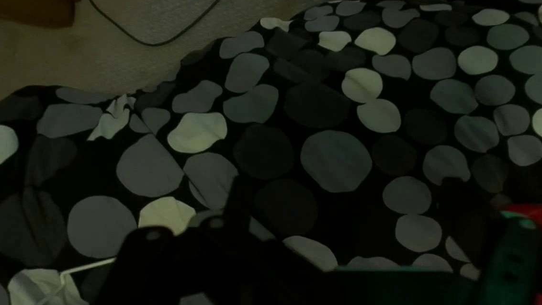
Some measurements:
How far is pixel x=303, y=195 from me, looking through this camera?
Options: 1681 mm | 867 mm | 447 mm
447 mm
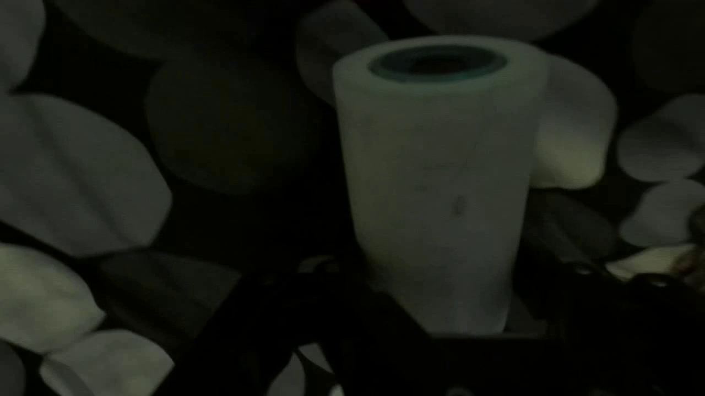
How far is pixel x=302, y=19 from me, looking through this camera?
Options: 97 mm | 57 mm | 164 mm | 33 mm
164 mm
